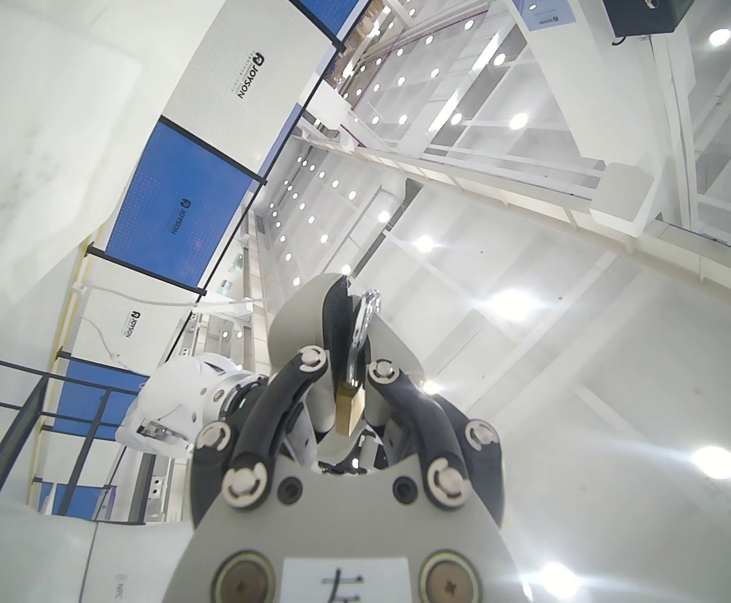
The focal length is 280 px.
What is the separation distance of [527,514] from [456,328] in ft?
10.208

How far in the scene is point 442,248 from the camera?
5.897 m

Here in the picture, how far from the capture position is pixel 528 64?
4.851m

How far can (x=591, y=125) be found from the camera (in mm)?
2922

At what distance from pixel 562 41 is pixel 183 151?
3631mm

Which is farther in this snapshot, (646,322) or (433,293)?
(433,293)

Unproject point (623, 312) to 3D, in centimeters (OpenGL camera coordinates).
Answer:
(396.1, -16.1, -382.1)

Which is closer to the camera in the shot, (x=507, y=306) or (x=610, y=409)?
(x=610, y=409)

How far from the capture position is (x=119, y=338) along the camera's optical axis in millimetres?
3129

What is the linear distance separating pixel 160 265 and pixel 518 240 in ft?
18.036

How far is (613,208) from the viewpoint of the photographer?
3.147 m

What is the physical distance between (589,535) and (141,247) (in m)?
6.573

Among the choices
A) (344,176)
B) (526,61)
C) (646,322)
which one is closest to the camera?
(646,322)

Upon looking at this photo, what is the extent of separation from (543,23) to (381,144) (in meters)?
5.142

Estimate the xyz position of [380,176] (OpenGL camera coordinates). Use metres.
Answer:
(0.664, 3.391, -7.393)

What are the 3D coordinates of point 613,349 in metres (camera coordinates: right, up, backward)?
(3.766, -0.711, -3.793)

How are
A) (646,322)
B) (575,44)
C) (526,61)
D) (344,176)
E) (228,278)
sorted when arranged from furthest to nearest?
(344,176) → (228,278) → (526,61) → (646,322) → (575,44)

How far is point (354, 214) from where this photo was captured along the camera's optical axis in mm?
7542

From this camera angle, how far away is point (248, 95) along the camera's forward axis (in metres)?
2.264

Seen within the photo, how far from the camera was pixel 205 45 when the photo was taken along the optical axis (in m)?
2.016

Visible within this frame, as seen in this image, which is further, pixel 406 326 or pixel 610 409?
pixel 406 326

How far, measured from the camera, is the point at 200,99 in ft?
7.227

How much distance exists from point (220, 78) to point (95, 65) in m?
2.743
